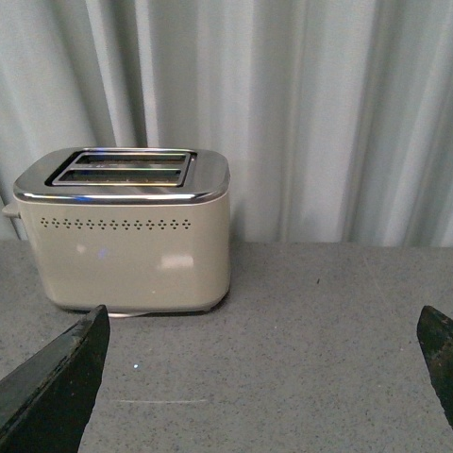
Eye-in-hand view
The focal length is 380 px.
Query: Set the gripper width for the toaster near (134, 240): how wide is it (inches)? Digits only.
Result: 9.4
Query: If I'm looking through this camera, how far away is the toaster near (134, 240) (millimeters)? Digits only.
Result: 429
